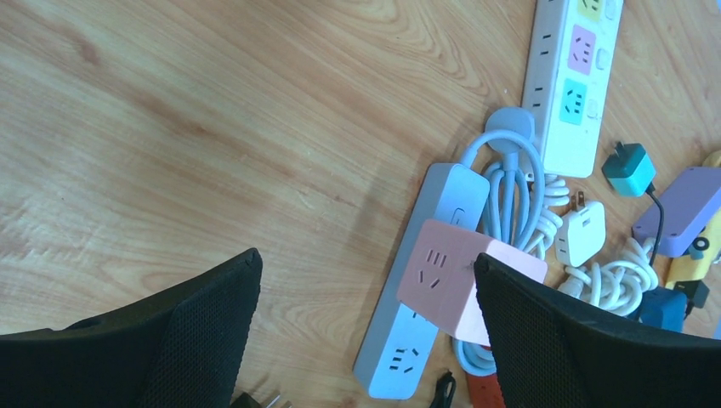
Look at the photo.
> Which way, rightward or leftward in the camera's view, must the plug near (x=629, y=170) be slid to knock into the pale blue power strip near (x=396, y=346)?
Leftward
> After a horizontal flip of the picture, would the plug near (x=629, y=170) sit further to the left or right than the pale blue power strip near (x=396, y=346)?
Left
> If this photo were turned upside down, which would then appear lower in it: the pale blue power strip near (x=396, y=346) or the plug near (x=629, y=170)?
The plug
